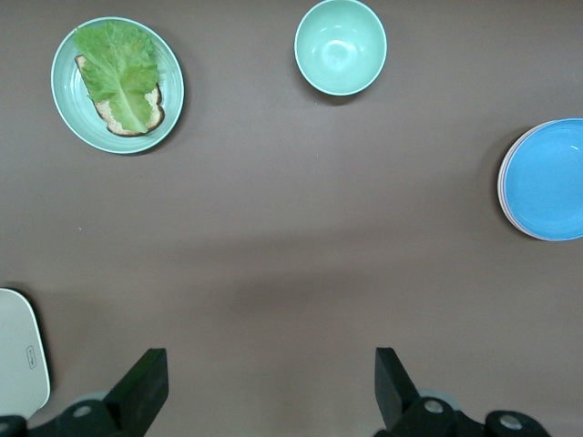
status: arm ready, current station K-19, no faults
Distance of the green bowl @ x=342, y=46 from the lens? Use cm. Return JSON.
Answer: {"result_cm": 54.9}
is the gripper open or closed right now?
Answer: the gripper is open.
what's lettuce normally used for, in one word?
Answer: eating
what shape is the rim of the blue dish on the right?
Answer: round, like a circle
If I'm looking through this camera, how far away is the surface at x=296, y=114? Use cm. Return JSON.
Answer: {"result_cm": 57.4}
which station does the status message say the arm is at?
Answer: station K-19
